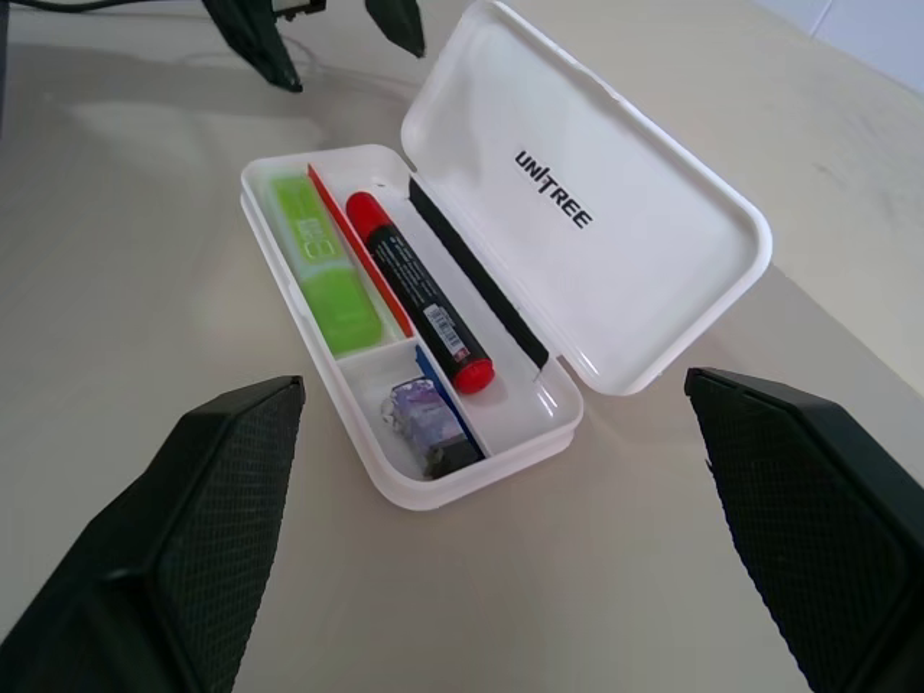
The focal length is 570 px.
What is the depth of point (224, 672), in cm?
6.6
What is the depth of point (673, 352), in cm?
23.3
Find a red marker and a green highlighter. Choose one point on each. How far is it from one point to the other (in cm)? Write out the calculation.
Red marker: pixel (448, 335), depth ≈ 25.1 cm
Green highlighter: pixel (322, 267), depth ≈ 26.7 cm
Gap in the image plane ≈ 6.7 cm
Depth gap = 26.7 - 25.1 = 1.6 cm
Total distance = √(gap in the image plane² + depth gap²) = √(6.7² + 1.6²) = 6.9 cm
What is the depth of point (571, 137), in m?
0.262
